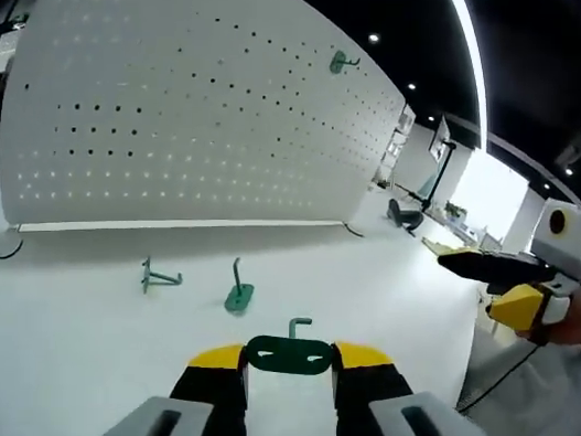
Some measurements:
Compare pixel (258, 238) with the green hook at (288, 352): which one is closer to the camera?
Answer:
the green hook at (288, 352)
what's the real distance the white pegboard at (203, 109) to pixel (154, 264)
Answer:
7.5 in
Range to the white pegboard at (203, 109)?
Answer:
9.8 in
